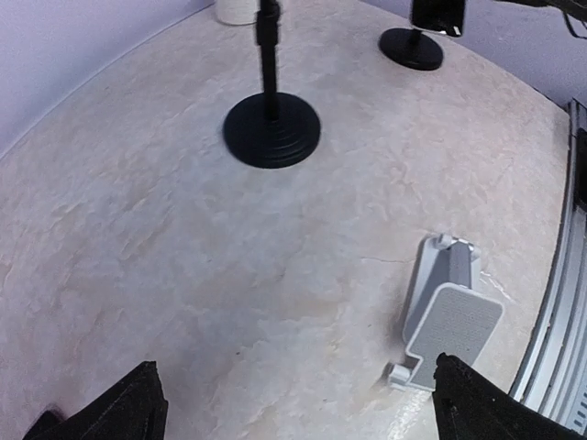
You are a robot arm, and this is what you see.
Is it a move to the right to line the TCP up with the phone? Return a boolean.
true
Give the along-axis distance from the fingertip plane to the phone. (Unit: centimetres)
32.5 cm
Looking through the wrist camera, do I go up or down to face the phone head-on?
up
